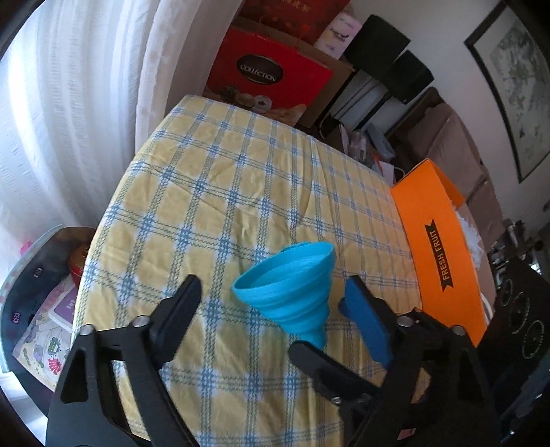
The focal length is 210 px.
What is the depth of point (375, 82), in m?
0.742
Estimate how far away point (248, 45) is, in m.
0.345
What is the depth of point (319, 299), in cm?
11.1
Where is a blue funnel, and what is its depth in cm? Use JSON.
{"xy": [292, 292], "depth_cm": 9.9}
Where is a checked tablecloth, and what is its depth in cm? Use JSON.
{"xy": [241, 179], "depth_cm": 18.4}
